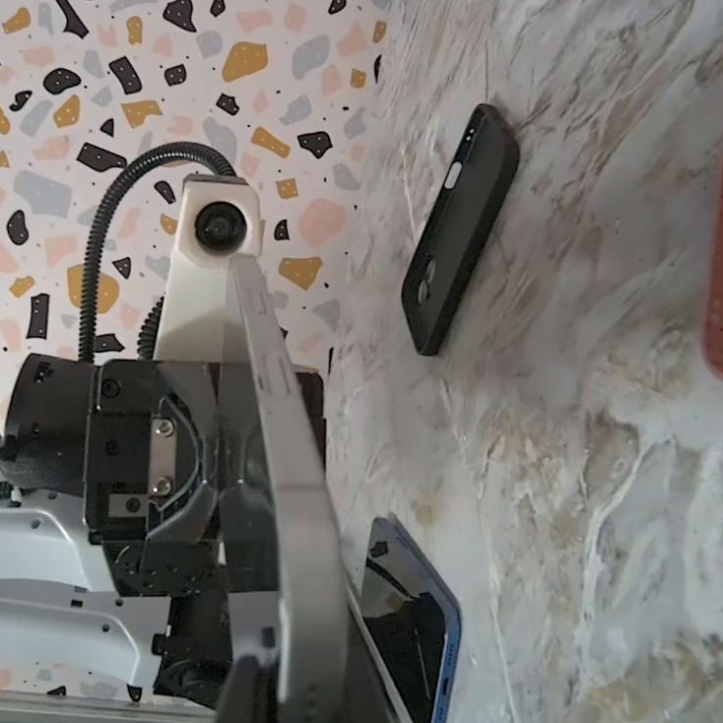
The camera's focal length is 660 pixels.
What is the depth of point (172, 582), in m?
0.402
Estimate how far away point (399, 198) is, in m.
0.600
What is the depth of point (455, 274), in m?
0.411
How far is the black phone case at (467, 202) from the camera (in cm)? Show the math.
Real size ≈ 15.7 cm
Edge pixels: (411, 337), (502, 121)
Apparent size = sqrt((502 - 411)^2 + (337 - 121)^2) = 234 px
Distance from the camera = focal length * real size / apparent size = 660 * 15.7 / 234 = 44.3 cm
